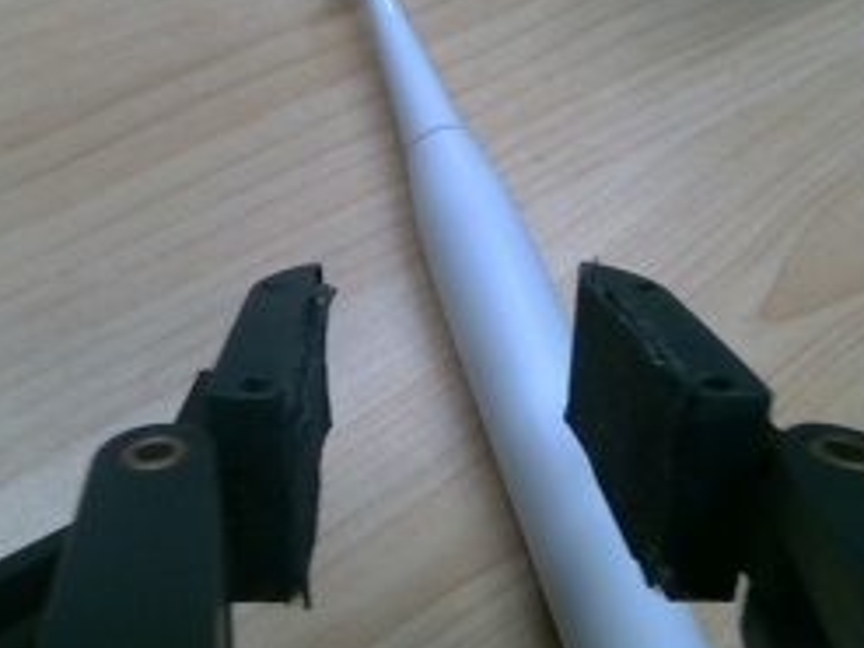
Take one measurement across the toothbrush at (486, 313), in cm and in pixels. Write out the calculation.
True size ≈ 2.4 cm
Edges: (450, 329), (550, 286)
Size in pixels = √((550 - 450)² + (329 - 286)²) = 109 px
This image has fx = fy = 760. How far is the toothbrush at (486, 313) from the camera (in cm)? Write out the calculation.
Depth = focal length · true size / size in pixels = 760 · 2.4 / 109 = 16.7 cm
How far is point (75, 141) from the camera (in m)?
0.185
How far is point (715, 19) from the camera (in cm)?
22.5
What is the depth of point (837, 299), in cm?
19.2
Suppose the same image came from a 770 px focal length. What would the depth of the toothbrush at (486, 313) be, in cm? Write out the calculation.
Depth = focal length · true size / size in pixels = 770 · 2.4 / 109 = 17.0 cm
